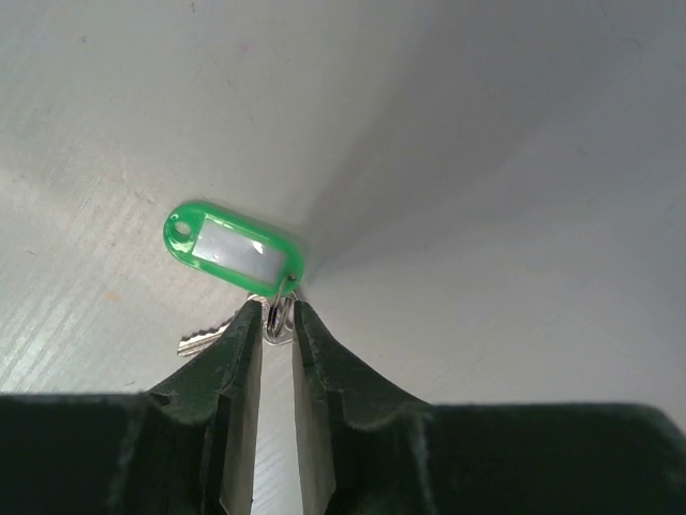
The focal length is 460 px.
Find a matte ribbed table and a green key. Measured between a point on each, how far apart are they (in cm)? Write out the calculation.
Matte ribbed table: pixel (520, 321), depth ≈ 16.8 cm
Green key: pixel (237, 241), depth ≈ 15.6 cm
Offset across the image ≈ 10.6 cm
Depth offset = 16.8 - 15.6 = 1.2 cm
Distance = sqrt(offset across the image^2 + depth offset^2) = sqrt(10.6^2 + 1.2^2) = 10.7 cm
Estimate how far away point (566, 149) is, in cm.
14.0
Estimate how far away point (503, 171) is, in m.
0.144
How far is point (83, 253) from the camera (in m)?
0.160
